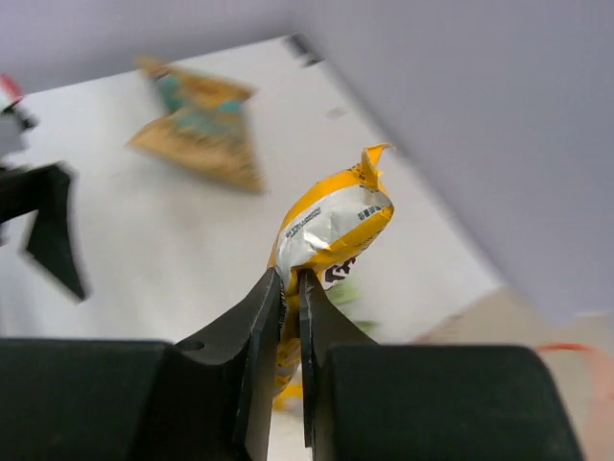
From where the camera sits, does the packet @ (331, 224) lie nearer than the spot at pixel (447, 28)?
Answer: Yes
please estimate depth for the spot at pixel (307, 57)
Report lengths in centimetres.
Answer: 86.1 cm
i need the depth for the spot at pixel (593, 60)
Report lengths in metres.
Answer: 0.408 m
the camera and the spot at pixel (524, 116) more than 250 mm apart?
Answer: Yes
